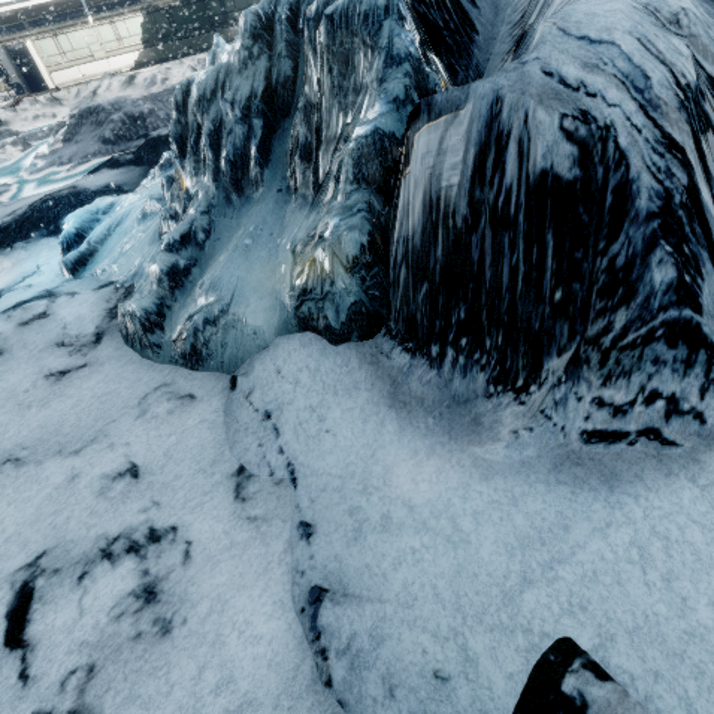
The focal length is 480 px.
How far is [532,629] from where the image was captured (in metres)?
3.15

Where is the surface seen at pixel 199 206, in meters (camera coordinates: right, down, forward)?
(-2.39, -2.28, 7.26)

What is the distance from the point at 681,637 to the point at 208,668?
3.34 m

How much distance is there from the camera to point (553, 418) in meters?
3.94

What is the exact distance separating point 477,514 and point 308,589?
157cm

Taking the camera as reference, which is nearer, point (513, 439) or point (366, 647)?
point (366, 647)

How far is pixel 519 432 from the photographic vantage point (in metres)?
4.09

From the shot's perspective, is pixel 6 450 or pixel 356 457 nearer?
pixel 356 457

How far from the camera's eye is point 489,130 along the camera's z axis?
11.8 feet

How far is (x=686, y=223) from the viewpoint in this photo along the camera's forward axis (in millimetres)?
3195

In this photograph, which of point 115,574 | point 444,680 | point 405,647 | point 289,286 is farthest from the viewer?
point 289,286

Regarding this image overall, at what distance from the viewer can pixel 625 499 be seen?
131 inches

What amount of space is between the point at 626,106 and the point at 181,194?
6.91m

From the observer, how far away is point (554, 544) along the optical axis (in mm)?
3387

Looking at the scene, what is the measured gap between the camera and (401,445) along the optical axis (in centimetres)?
476

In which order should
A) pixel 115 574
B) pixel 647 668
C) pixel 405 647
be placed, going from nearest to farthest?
pixel 647 668 < pixel 405 647 < pixel 115 574

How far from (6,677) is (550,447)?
488 cm

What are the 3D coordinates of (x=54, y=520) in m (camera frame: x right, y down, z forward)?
(-3.30, 1.79, 5.27)

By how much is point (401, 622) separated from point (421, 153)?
3762 mm

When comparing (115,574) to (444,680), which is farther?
(115,574)

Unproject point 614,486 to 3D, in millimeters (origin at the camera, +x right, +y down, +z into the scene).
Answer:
(1856, 928, 3430)

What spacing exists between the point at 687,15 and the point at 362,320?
12.8 feet

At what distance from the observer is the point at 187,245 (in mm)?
7203
